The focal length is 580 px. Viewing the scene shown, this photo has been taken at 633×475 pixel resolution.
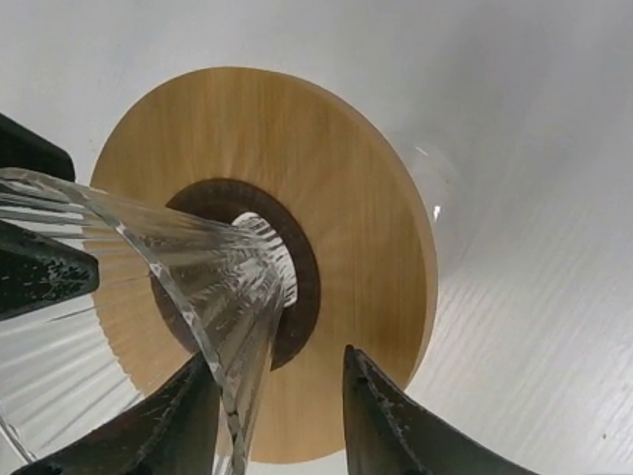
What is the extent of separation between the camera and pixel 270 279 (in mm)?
162

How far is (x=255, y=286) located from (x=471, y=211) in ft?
0.524

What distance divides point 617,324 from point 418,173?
115mm

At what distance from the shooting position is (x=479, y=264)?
282 mm

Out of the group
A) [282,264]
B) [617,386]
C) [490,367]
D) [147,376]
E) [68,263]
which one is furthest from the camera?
[490,367]

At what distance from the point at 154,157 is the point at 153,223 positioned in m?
0.063

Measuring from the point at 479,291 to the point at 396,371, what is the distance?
14.2cm

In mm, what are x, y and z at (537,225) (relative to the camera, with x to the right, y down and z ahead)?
(102, -5, 269)

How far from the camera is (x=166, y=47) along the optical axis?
34.0 cm

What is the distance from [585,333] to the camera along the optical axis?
0.266m

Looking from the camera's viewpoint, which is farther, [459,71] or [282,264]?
[459,71]

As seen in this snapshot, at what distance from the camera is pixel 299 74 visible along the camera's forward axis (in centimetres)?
30.8

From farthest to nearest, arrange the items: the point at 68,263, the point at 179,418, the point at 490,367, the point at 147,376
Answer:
the point at 490,367 → the point at 147,376 → the point at 68,263 → the point at 179,418

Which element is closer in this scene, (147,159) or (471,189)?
(147,159)

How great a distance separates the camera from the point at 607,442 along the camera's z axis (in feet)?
0.877

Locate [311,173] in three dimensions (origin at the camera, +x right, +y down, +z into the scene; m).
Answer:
(-0.002, -0.017, 0.157)

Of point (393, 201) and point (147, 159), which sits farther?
point (147, 159)

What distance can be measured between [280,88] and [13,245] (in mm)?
78

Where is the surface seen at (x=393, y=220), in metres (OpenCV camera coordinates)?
(0.020, -0.004, 0.151)

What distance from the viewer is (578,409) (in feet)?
0.889

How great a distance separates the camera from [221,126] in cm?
16.7

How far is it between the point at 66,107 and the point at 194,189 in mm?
252

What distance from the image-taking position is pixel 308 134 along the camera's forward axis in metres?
0.156
